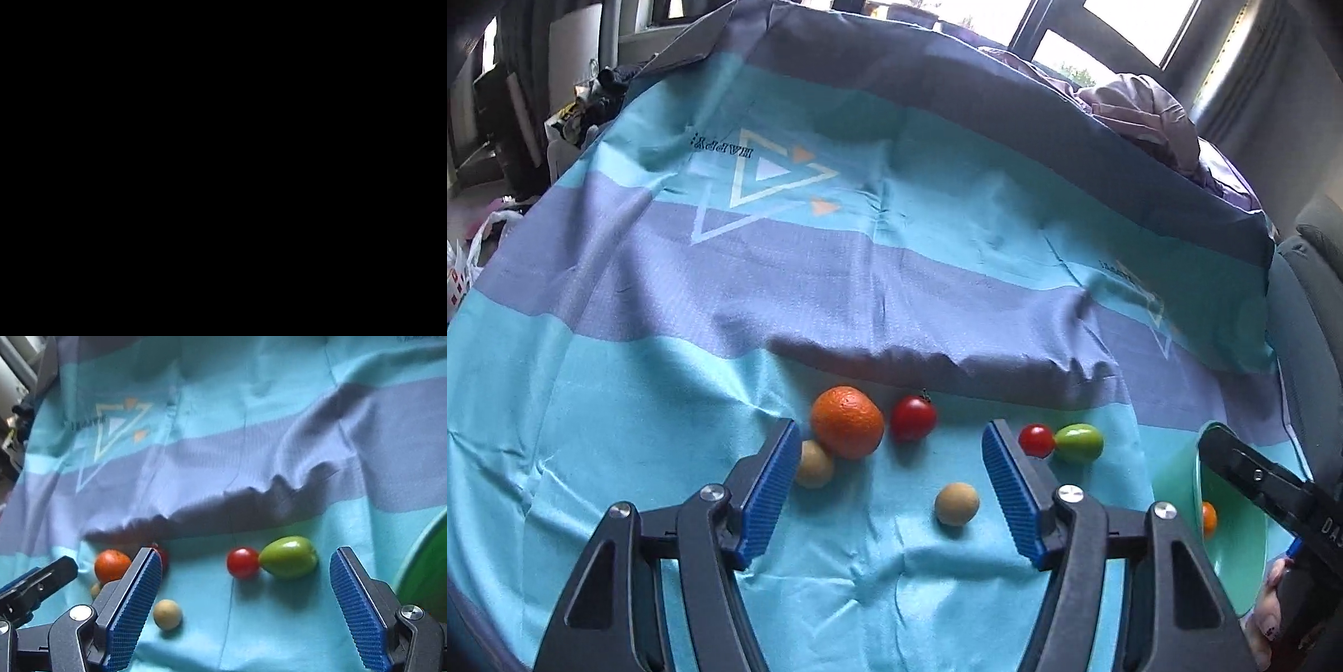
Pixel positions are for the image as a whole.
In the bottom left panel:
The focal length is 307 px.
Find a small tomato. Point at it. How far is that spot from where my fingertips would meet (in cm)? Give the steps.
Where the fingertips would meet: at (249, 557), depth ≈ 12.9 cm
Small tomato: at (243, 562), depth ≈ 23.8 cm
Forward = object depth - fingertip depth = 23.8 - 12.9 = 10.9 cm
Right of the fingertips ≈ -0.5 cm
Down from the fingertips ≈ 3.5 cm
Total distance = √(forward² + right² + down²) = √(10.9² + (-0.5)² + 3.5²) = 11.5 cm
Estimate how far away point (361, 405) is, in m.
0.314
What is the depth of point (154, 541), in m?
0.294
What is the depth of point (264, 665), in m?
0.193
